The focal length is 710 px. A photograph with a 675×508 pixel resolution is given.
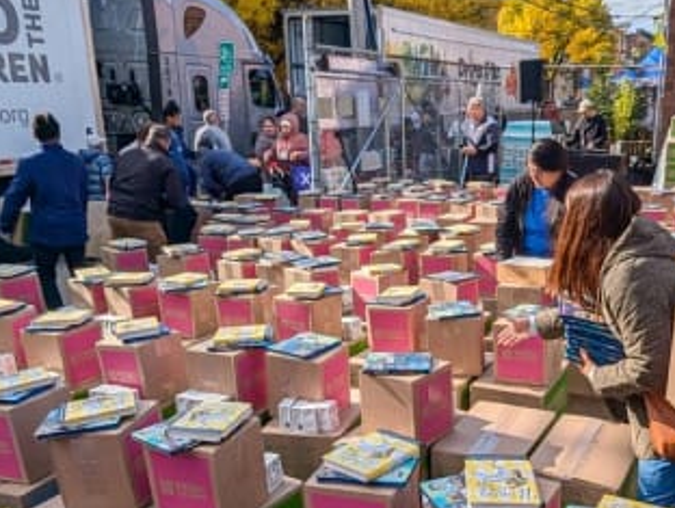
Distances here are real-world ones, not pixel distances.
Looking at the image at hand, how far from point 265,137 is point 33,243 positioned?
576 cm

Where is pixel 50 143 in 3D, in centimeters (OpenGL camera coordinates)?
(-209, 77, -572)

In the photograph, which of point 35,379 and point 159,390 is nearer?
point 35,379

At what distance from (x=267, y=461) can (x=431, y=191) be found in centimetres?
641

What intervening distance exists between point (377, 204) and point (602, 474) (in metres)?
5.69

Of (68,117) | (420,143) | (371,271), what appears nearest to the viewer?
(371,271)

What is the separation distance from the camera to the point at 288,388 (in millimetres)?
3274

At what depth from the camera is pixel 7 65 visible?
8749mm

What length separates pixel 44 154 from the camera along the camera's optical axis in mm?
5721

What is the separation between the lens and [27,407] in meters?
2.83

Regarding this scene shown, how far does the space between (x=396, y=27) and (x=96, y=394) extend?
11.7 metres

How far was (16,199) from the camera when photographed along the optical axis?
5647 mm

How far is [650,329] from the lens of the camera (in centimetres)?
203

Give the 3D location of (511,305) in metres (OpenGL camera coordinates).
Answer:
(1.06, -0.32, -4.15)

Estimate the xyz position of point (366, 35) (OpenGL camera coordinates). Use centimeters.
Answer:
(52, 327, -1140)

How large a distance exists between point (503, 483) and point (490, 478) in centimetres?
5

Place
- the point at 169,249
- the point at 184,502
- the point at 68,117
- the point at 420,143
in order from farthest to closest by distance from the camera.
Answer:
the point at 420,143
the point at 68,117
the point at 169,249
the point at 184,502

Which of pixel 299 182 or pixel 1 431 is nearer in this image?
pixel 1 431

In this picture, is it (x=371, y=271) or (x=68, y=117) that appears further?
(x=68, y=117)

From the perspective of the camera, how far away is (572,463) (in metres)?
2.57

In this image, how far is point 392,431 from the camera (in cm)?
284

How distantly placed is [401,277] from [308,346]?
5.03ft

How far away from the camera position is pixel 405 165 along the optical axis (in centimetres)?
1201
